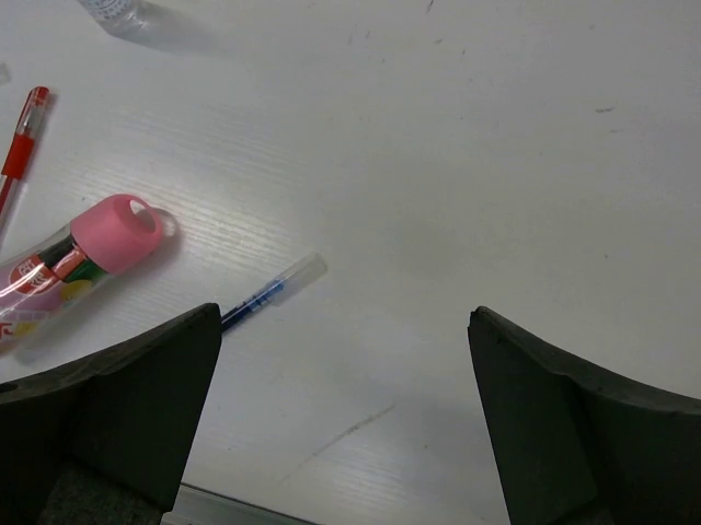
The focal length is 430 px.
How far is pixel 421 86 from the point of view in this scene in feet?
1.002

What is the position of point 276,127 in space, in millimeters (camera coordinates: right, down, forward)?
(-58, -92, 300)

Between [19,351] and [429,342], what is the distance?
273 mm

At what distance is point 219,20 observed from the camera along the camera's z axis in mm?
306

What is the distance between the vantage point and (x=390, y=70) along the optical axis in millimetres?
306

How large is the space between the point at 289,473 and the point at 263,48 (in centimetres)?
29.3

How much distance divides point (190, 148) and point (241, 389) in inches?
6.65

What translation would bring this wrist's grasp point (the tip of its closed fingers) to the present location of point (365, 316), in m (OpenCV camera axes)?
(0.009, 0.019, 0.141)

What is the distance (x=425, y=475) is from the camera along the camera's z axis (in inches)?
11.09

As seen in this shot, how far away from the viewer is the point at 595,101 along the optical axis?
30.8 centimetres

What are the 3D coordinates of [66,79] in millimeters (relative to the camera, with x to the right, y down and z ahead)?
(-207, -127, 299)

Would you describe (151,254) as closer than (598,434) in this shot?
No

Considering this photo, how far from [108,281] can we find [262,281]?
4.06 inches

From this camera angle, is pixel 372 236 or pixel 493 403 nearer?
pixel 493 403

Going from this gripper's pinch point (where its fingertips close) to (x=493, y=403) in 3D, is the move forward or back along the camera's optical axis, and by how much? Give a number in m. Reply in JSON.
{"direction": "back", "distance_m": 0.028}

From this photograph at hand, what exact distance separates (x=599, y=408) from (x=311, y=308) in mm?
233

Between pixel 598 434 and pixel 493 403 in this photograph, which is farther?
pixel 493 403

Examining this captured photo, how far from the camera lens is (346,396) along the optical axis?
0.934 feet

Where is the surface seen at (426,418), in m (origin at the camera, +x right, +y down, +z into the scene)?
(0.044, 0.106, 0.285)

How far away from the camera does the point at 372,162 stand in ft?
0.982

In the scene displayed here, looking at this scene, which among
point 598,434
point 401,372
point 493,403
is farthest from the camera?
point 401,372

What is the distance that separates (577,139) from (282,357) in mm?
257

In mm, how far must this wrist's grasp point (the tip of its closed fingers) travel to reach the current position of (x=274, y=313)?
149

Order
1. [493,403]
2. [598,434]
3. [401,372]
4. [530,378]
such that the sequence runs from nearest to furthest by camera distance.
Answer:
1. [598,434]
2. [530,378]
3. [493,403]
4. [401,372]

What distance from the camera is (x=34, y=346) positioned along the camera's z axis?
282 mm

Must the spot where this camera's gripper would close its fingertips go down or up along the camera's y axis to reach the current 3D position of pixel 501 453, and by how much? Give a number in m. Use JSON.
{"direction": "down", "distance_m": 0.033}

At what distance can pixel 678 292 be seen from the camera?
0.297 m
